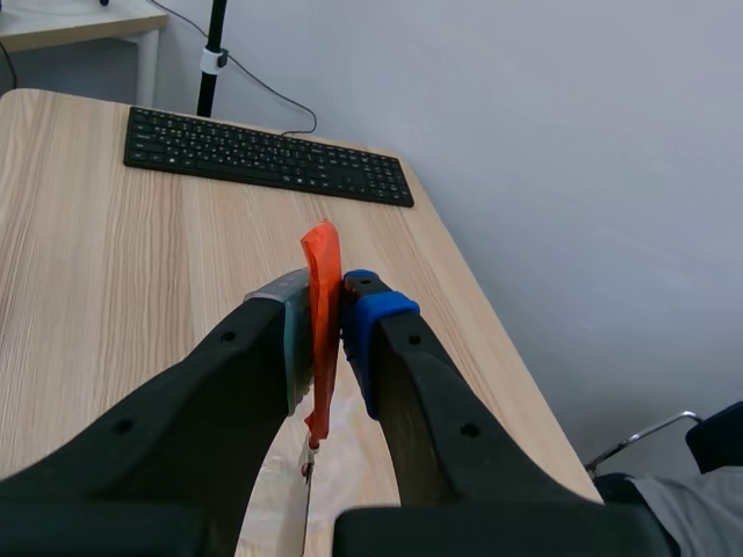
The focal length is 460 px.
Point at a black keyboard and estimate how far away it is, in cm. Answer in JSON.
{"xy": [166, 142], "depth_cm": 59.2}
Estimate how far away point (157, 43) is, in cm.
89.1
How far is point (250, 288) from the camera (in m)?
0.50
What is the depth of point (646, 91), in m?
0.65
